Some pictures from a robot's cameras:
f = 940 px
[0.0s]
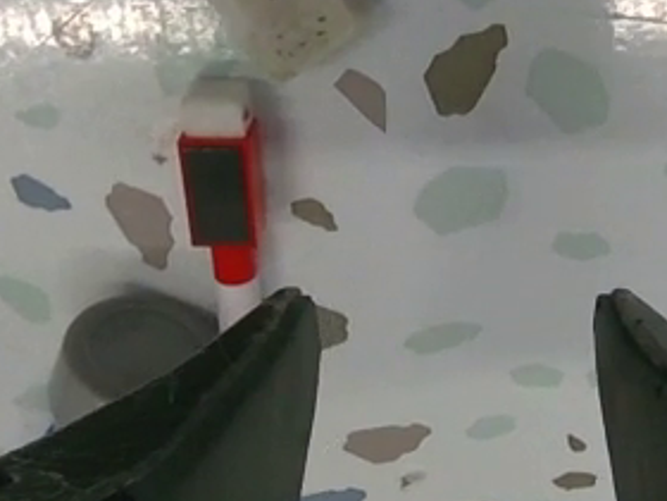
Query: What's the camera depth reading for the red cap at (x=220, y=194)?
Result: about 18.1cm
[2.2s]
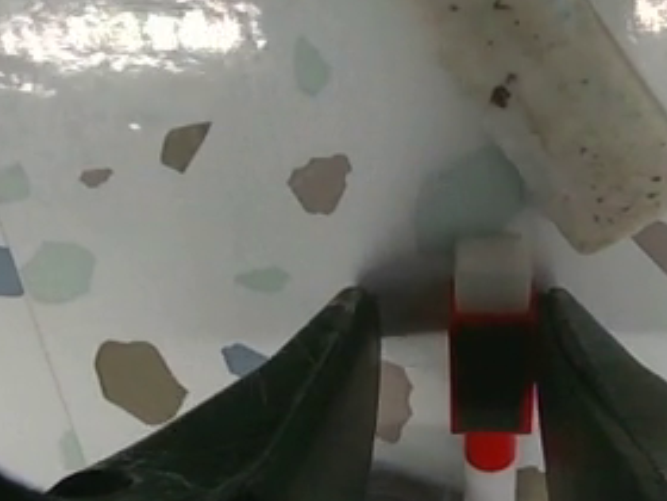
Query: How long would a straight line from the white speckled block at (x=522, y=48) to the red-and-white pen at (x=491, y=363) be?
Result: about 5.1cm
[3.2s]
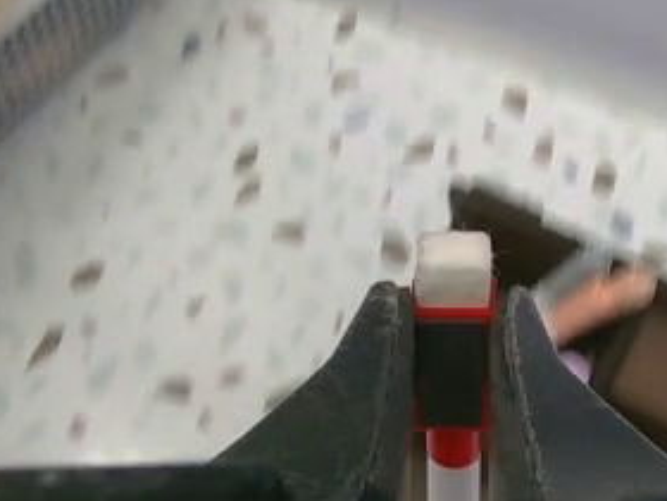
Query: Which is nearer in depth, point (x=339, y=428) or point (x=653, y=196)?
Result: point (x=339, y=428)
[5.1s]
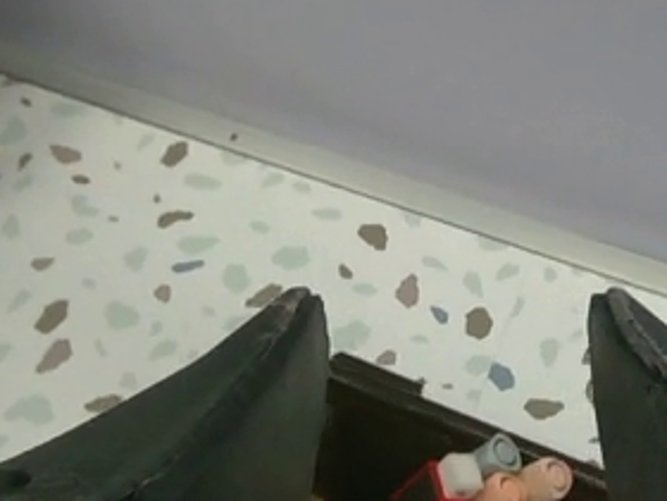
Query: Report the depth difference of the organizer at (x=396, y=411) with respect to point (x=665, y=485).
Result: about 21.3cm
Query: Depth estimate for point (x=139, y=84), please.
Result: about 60.5cm
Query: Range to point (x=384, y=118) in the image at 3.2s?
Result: about 58.0cm
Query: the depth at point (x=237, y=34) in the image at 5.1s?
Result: about 53.9cm
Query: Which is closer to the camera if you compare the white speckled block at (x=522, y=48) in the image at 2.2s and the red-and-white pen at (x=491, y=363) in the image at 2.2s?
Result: the white speckled block
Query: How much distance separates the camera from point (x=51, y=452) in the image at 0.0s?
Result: about 9.0cm
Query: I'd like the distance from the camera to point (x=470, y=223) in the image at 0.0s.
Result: about 19.1cm
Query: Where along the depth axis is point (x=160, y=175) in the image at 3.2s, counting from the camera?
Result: about 58.1cm
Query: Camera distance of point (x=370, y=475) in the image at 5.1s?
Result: about 33.9cm
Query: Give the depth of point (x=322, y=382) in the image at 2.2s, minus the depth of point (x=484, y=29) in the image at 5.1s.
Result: -35.2cm
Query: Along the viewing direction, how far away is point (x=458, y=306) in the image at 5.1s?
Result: about 49.2cm
